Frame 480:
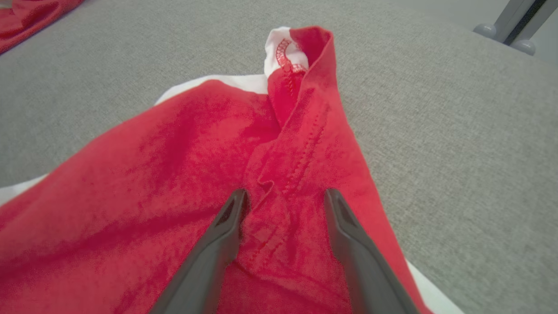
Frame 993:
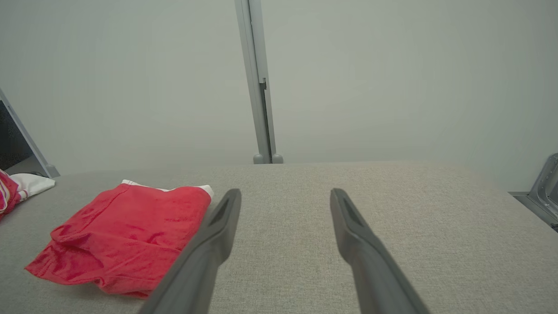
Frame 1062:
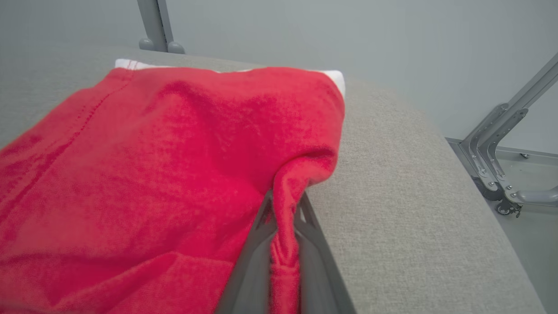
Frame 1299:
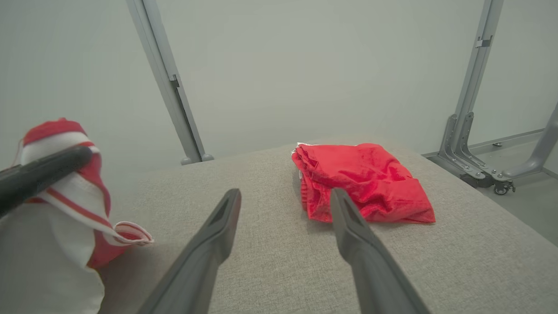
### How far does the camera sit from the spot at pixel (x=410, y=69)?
Roughly 0.763 m.

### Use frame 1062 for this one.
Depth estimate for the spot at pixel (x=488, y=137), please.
It's about 0.707 m away.

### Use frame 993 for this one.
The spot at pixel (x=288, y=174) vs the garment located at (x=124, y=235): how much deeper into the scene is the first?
The spot at pixel (x=288, y=174) is 0.195 m farther back.

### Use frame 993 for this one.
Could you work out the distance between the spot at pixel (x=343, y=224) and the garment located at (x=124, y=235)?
About 0.272 m.

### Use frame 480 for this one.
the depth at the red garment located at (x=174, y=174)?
0.103 m or so.

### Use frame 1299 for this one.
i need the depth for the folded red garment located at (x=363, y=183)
Maybe 0.249 m.

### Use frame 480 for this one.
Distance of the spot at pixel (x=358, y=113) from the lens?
Close to 0.140 m.

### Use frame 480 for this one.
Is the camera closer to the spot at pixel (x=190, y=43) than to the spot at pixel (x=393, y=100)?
No

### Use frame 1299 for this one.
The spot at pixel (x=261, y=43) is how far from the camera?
Its depth is about 0.663 m.

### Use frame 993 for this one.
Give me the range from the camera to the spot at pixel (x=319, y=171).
Roughly 0.449 m.

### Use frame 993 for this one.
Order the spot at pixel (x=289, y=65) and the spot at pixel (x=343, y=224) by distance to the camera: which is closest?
The spot at pixel (x=343, y=224) is nearer.

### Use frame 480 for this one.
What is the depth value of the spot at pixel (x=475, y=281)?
Estimated at 0.086 m.

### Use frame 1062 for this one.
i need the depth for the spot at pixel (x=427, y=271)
About 0.137 m from the camera.

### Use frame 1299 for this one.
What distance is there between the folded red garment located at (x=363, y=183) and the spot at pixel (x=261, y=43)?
Estimated: 0.564 m.

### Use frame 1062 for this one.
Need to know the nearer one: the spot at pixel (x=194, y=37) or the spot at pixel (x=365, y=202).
That would be the spot at pixel (x=365, y=202).

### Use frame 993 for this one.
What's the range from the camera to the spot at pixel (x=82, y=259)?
Its depth is about 0.235 m.

